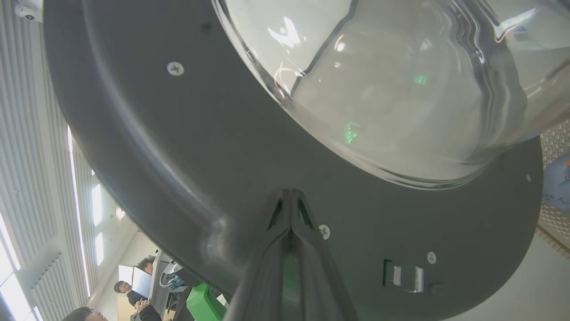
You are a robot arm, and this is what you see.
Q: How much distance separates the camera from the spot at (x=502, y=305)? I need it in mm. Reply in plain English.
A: The camera is 395 millimeters from the spot at (x=502, y=305).
